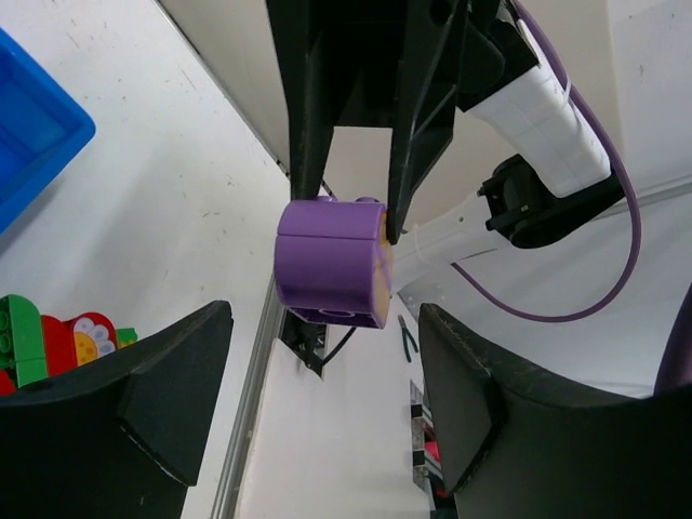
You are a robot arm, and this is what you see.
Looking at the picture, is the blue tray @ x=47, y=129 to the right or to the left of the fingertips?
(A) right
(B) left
(B)
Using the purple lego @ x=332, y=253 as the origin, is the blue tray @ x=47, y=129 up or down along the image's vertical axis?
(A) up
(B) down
(A)
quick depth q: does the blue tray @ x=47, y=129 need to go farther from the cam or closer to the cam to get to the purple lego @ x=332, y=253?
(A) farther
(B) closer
(B)
